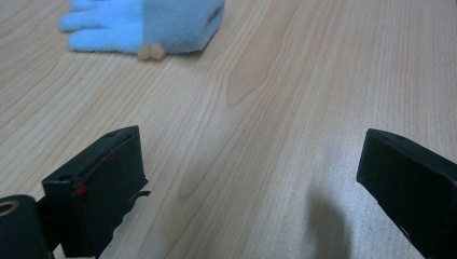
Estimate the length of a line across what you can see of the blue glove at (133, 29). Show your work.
Real span ≈ 12.4 cm
Opposite edges: (60, 29), (217, 29)
Span in the image = 217 - 60 = 157 px
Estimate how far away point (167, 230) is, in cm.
10.3
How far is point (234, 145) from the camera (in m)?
0.125
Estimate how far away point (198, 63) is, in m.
0.160
